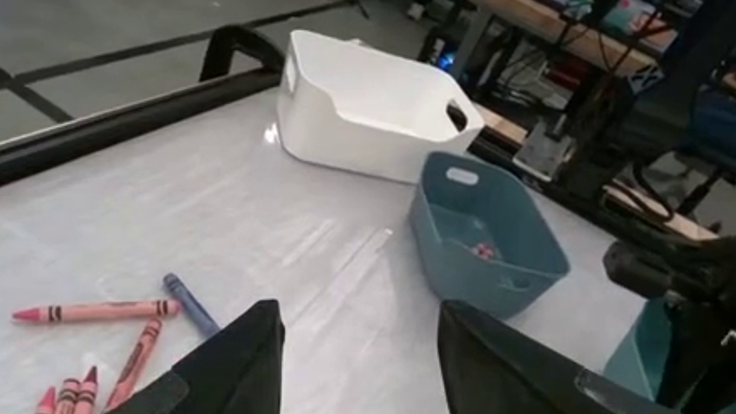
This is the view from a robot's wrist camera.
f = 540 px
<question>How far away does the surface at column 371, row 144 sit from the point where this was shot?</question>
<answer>About 53.0 cm.</answer>
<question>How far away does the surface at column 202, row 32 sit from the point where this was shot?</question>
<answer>About 264.5 cm.</answer>
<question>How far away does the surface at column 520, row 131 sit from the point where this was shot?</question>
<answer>About 81.9 cm.</answer>
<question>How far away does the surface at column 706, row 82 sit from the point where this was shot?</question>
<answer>About 61.2 cm.</answer>
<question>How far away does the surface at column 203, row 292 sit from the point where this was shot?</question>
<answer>About 34.6 cm.</answer>
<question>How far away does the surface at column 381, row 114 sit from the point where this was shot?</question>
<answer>About 65.0 cm.</answer>
